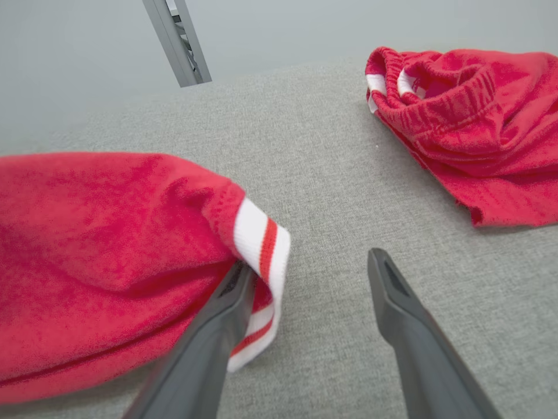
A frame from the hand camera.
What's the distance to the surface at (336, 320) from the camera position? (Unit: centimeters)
roughly 11.1 cm
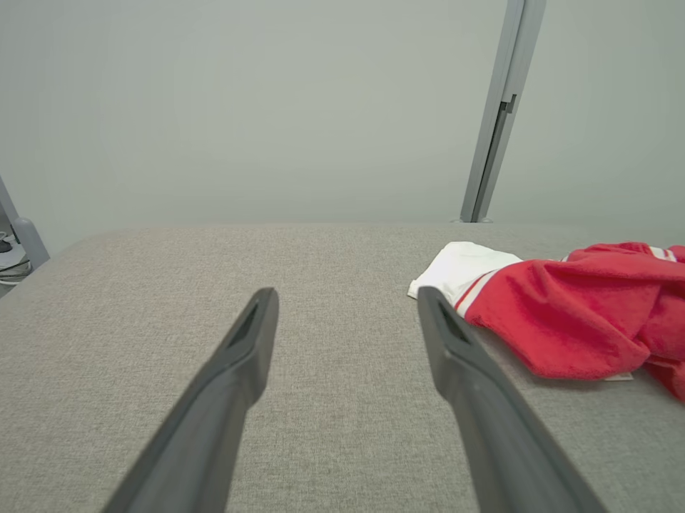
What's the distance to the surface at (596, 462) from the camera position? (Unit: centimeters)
roughly 19.8 cm
